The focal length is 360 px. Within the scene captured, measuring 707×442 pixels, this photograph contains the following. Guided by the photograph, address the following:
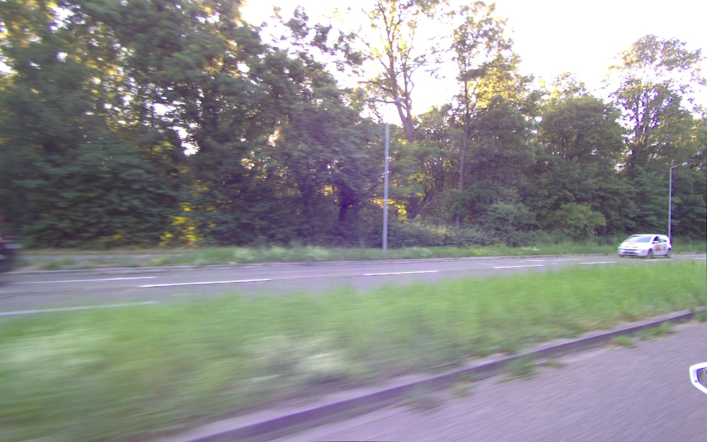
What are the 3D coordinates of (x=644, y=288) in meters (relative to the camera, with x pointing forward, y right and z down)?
(6.91, 5.50, 1.19)

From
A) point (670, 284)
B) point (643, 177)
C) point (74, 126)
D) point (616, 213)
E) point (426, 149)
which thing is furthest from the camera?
point (643, 177)

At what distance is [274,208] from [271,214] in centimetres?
46

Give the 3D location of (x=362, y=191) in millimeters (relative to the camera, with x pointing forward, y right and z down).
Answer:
(19463, 354, -1644)

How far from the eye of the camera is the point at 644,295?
21.6ft

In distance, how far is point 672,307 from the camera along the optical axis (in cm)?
663

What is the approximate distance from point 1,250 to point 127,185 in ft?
27.2

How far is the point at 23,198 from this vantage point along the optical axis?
47.5ft

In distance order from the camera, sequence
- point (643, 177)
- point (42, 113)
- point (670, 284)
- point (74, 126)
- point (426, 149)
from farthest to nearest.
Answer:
point (643, 177)
point (426, 149)
point (74, 126)
point (42, 113)
point (670, 284)

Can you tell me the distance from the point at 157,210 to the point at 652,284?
1744 cm

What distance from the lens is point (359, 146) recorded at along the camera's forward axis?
20105 millimetres

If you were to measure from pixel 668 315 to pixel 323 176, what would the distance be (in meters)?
13.5

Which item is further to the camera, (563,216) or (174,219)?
(563,216)

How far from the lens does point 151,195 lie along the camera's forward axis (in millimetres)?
16621

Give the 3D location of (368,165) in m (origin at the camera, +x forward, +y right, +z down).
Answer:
(18.49, 0.61, -2.84)

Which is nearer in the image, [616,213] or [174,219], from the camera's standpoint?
[174,219]

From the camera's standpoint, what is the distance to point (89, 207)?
1460 centimetres

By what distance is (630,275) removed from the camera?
24.6ft

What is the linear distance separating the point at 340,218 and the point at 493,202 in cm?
1351

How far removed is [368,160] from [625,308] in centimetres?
1447

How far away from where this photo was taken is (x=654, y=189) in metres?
40.0

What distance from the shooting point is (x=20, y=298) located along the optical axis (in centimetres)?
672

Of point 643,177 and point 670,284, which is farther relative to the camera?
point 643,177
